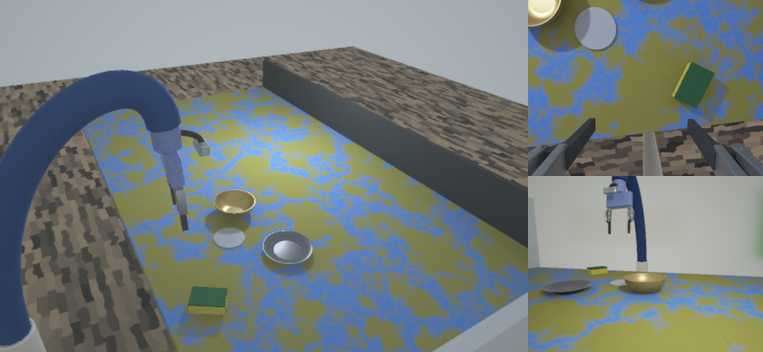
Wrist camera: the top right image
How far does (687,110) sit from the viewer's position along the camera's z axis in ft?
1.262

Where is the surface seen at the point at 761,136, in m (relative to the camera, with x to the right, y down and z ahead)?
(0.947, 0.396, 1.243)

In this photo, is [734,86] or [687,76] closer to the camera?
[687,76]

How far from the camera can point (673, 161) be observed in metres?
1.250

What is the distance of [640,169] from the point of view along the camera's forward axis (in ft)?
4.105

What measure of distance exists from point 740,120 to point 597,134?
36.7 cm

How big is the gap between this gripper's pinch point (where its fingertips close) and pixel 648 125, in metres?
0.218

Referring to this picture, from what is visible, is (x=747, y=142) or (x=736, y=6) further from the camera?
(x=747, y=142)

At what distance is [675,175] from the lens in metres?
1.262

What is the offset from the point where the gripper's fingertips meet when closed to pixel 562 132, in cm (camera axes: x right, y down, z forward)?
(-20.5, 7.0, 20.8)

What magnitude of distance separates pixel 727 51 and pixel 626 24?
9.90 inches

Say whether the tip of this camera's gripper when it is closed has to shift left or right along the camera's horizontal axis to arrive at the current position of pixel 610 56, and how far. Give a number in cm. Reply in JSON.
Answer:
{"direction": "left", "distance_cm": 8.0}

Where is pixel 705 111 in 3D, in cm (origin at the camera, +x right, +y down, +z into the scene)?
(15.2, 6.1, 38.6)

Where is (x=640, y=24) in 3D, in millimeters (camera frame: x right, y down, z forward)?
(-12, -151, 361)

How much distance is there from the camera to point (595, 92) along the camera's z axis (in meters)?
0.375

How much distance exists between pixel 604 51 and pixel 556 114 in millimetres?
197

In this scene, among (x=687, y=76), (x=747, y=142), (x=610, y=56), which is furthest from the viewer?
(x=747, y=142)

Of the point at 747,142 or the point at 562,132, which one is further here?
the point at 747,142

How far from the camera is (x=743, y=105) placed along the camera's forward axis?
15.20 inches

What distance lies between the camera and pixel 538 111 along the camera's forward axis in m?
0.377

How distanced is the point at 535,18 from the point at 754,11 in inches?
20.13

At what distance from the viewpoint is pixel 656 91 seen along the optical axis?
1.240 ft

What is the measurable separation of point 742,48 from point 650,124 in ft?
0.964

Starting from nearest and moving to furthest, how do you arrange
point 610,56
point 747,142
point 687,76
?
point 687,76, point 610,56, point 747,142

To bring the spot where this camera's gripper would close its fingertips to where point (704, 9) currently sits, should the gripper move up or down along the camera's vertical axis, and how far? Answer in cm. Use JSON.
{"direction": "up", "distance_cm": 22.8}

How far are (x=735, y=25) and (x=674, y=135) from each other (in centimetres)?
101.2

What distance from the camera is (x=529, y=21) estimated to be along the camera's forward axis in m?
0.338
